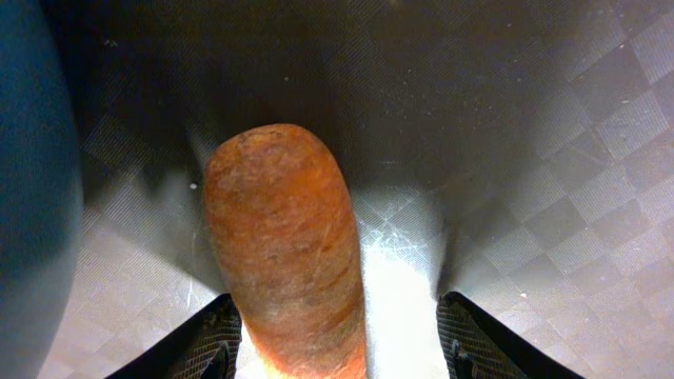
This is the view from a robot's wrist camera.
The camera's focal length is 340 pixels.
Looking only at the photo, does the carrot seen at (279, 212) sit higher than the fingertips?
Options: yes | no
yes
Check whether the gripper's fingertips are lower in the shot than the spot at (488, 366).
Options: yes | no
no
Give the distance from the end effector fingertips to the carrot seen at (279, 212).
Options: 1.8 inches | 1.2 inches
1.8 inches
